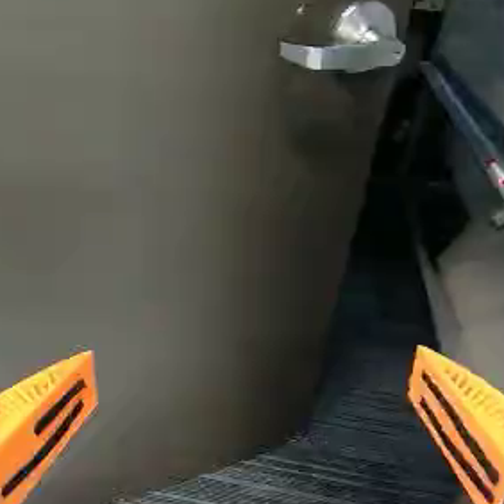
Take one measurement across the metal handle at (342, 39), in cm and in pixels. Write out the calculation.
Actual size ≈ 13.8 cm
Edge pixels: (280, 51), (396, 30)
Apparent size = √((396 − 280)² + (51 − 30)²) = 118 px
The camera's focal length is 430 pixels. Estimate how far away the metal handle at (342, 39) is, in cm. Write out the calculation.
Distance = focal length × actual size ÷ apparent size = 430 × 13.8 ÷ 118 = 50.3 cm
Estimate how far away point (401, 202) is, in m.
2.189
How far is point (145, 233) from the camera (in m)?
0.577
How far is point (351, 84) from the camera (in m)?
0.547
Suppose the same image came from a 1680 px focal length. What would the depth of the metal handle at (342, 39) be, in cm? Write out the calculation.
Distance = focal length × actual size ÷ apparent size = 1680 × 13.8 ÷ 118 = 196.5 cm
